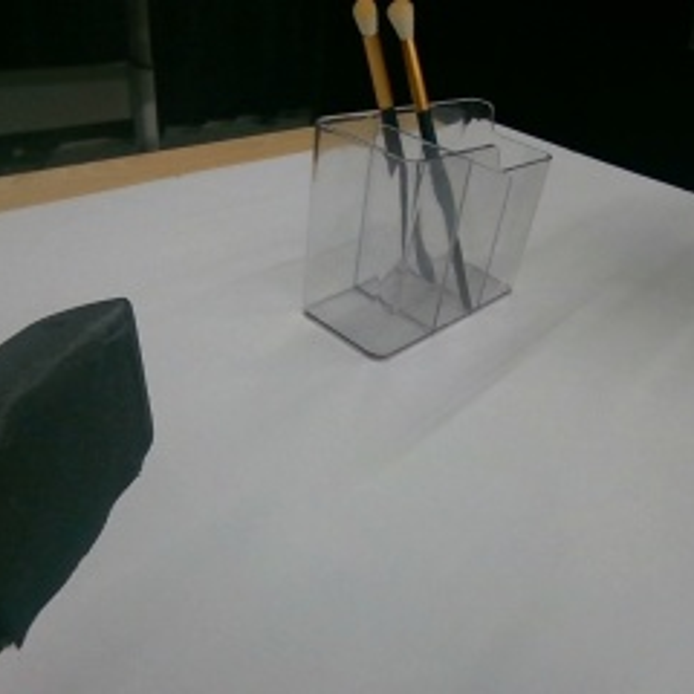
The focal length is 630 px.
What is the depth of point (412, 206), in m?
0.270
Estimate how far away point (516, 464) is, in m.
0.268
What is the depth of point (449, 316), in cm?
34.2
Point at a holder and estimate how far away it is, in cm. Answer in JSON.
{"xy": [423, 229], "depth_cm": 28.2}
